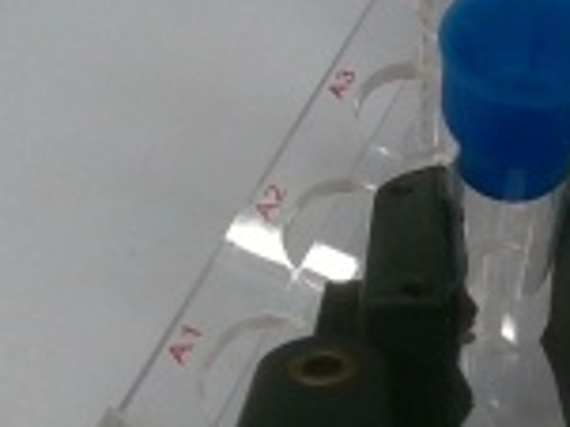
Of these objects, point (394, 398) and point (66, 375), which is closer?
point (394, 398)

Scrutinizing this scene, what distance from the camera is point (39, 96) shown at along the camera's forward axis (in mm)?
233

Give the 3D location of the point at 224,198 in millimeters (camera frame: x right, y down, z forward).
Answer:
(-14, -4, 209)

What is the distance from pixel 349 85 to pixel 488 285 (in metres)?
0.053

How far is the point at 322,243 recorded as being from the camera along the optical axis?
120 mm

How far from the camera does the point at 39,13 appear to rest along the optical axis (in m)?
0.249

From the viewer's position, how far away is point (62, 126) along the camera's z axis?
0.227 metres

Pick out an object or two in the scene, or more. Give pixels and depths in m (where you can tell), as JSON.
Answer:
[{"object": "blue-capped tube", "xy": [526, 85], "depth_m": 0.062}, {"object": "clear plastic rack", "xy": [247, 292]}]

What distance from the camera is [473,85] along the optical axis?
0.063m

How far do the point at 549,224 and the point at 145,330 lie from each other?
0.131 metres

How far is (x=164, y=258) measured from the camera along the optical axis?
20.3 centimetres

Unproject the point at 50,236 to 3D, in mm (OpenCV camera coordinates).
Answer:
(-55, 5, 211)

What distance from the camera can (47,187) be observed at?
0.716ft

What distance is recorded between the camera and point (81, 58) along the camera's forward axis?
0.238 metres

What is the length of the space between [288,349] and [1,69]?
19.1cm

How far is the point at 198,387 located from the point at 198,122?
0.130 m
